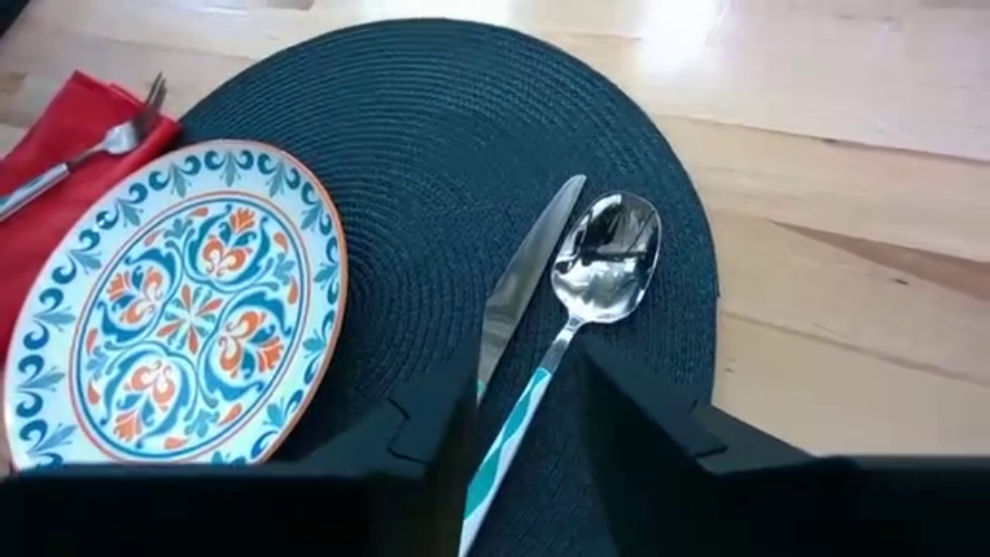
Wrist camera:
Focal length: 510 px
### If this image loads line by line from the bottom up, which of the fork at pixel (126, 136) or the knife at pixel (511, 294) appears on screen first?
the knife

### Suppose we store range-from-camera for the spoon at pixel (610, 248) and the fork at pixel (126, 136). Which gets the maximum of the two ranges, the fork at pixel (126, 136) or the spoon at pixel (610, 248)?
the fork

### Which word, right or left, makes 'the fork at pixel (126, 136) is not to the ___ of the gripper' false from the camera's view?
left

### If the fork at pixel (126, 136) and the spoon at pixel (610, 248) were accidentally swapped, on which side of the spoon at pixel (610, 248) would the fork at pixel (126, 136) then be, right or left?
right

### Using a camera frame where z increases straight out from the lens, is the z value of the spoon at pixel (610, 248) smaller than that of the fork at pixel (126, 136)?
yes

